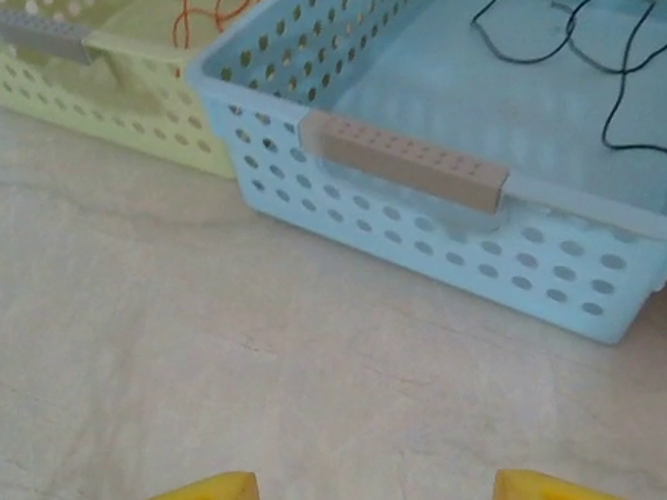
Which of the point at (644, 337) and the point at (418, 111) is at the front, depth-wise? the point at (644, 337)
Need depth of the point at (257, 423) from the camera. about 23.9 cm
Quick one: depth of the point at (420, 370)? about 24.7 cm
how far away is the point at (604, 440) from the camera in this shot about 22.0 cm
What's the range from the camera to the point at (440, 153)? about 20.7 cm
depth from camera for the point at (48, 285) about 29.8 cm
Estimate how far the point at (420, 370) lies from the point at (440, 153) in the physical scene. about 9.2 cm
